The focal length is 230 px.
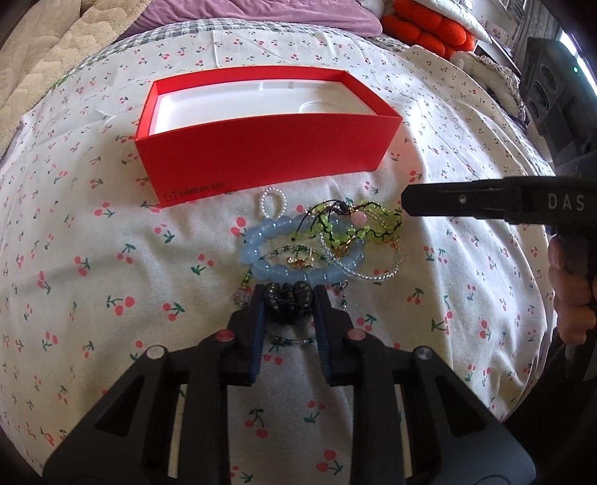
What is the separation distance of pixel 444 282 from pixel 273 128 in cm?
15.6

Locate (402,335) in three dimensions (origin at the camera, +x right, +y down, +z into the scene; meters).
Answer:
(0.069, 0.061, 0.118)

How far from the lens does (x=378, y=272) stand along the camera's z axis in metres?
0.142

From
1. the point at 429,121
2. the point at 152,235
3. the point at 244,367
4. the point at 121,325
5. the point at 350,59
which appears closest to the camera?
the point at 244,367

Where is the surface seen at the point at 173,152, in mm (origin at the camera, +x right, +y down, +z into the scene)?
(-63, -45, 109)

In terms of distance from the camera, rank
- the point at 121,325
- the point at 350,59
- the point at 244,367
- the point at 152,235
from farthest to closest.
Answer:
the point at 350,59 → the point at 152,235 → the point at 121,325 → the point at 244,367

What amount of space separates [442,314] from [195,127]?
0.175m

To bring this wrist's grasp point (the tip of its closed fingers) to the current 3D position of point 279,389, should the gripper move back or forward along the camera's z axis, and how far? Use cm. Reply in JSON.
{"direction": "back", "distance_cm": 3.5}

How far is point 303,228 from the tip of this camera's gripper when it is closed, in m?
0.045

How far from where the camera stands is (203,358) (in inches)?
2.50

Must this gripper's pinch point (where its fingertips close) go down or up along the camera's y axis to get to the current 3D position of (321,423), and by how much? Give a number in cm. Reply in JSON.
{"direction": "down", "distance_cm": 6.1}

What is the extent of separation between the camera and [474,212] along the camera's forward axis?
8.9 centimetres

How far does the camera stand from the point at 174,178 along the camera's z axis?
0.123m

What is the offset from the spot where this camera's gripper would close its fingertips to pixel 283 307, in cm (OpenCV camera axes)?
(-0.3, 0.1, -2.0)

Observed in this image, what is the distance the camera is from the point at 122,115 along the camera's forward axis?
174mm

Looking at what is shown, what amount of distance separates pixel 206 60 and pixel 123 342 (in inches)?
14.52

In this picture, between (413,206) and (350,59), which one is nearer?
(413,206)

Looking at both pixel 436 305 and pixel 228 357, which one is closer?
pixel 228 357

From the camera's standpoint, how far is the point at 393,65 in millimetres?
358

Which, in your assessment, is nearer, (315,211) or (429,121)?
(315,211)

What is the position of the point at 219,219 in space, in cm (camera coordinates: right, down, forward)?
(-4.3, -1.0, 14.0)

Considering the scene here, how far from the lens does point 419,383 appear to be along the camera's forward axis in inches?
2.00

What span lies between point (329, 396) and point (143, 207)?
0.161 meters

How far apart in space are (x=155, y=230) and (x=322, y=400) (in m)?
0.134

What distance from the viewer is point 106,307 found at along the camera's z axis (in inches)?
3.78

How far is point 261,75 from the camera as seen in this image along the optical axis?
0.164m
